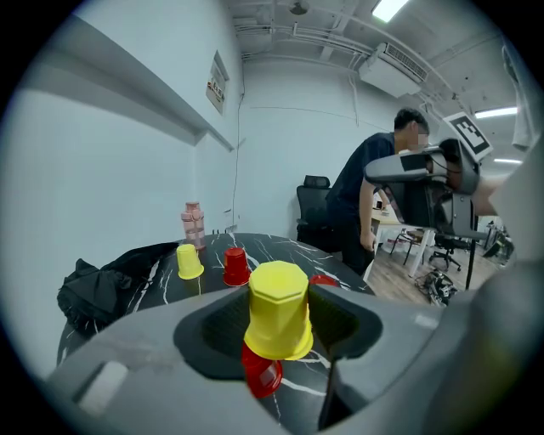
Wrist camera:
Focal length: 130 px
Query: Estimate how far from the lens the spot at (172, 163) is.
Result: The camera is 666 mm from the spot at (172, 163).
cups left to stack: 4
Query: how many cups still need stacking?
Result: 4 cups
Query: If you measured from the camera, would the spot at (255, 228) or the spot at (306, 302) be closer?
Result: The spot at (306, 302), it seems.
Query: Where along the depth axis is the inverted yellow cup seen at (278, 307), counting from the camera?
Result: Roughly 88 mm from the viewpoint.
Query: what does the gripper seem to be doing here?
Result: picking up or stacking cups
Query: Work out how far the spot at (319, 188) is from the camera's viewpoint.
Result: The camera is 1531 mm from the spot at (319, 188).
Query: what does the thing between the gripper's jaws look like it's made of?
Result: plastic
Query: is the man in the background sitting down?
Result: no, he's standing
